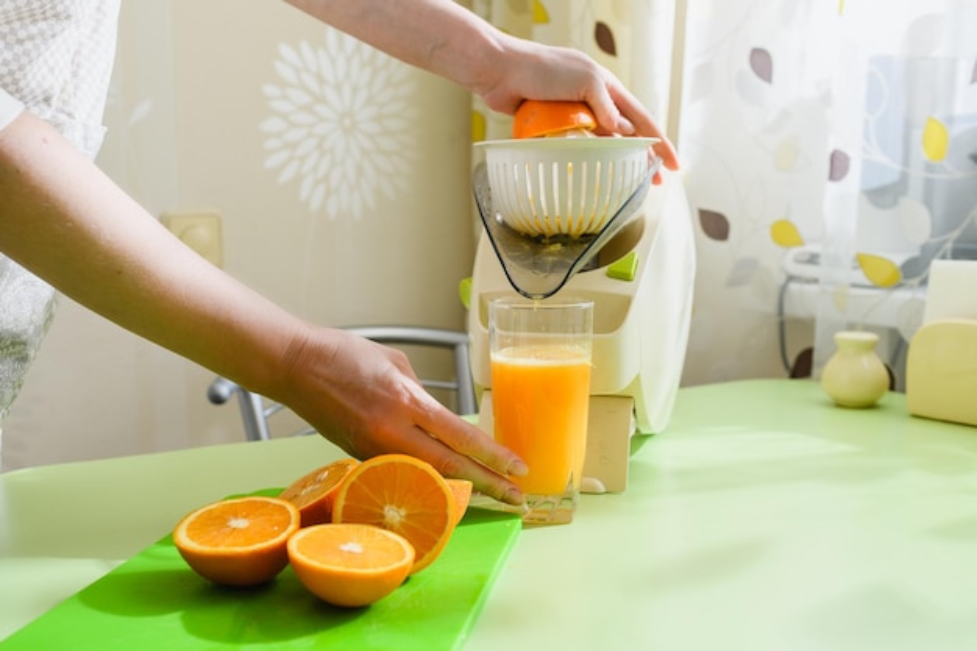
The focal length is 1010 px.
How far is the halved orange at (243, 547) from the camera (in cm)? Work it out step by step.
Edge pixels: (173, 530), (298, 530)
Real size ≈ 8.9 cm
Size in the image = 298 - 173 = 125 px
Distance = focal length × real size / size in the image = 1010 × 8.9 / 125 = 71.9 cm
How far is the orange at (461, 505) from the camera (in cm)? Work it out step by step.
Edge pixels: (445, 478), (456, 526)
Real size ≈ 4.0 cm
Size in the image = √((456 - 445)² + (526 - 478)²) = 49 px
Distance = focal length × real size / size in the image = 1010 × 4.0 / 49 = 82.4 cm
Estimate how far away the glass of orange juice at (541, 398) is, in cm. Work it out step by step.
Edge pixels: (541, 300), (541, 525)
Real size ≈ 20.5 cm
Size in the image = 525 - 300 = 225 px
Distance = focal length × real size / size in the image = 1010 × 20.5 / 225 = 92.0 cm
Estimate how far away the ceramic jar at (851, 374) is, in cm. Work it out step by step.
Edge pixels: (855, 331), (855, 408)
Real size ≈ 10.1 cm
Size in the image = 408 - 331 = 77 px
Distance = focal length × real size / size in the image = 1010 × 10.1 / 77 = 132.5 cm
